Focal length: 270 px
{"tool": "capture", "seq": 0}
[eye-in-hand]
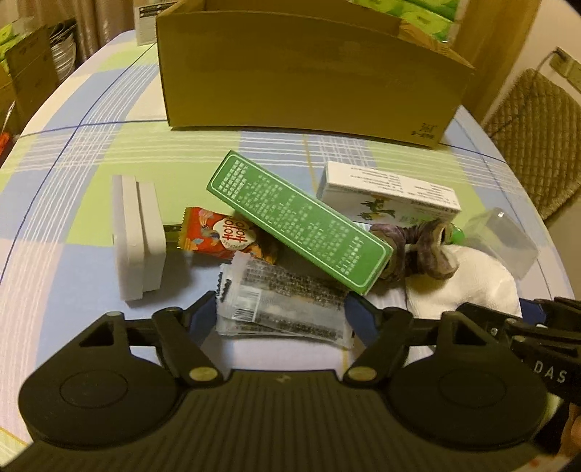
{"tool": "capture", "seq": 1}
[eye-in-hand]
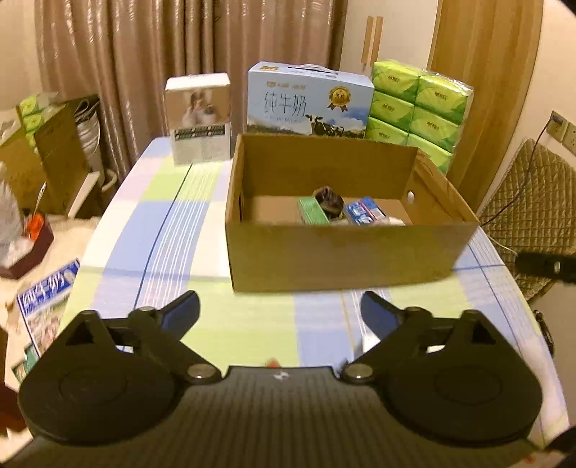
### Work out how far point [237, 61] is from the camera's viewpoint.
approximately 1191 mm

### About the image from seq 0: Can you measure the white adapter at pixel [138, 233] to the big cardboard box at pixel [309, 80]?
approximately 203 mm

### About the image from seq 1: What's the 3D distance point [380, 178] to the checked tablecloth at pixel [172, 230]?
approximately 388 mm

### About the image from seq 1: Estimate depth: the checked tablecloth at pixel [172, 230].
approximately 424 mm

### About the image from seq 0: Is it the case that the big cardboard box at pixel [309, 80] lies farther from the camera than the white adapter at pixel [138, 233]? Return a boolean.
true

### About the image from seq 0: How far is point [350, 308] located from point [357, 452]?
approximately 103 mm

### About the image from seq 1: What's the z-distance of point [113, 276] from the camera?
approximately 345 mm

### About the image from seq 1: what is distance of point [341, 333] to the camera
approximately 318 mm

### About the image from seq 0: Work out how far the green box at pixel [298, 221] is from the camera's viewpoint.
approximately 146 mm

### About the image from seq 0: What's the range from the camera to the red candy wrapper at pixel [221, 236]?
approximately 171 mm

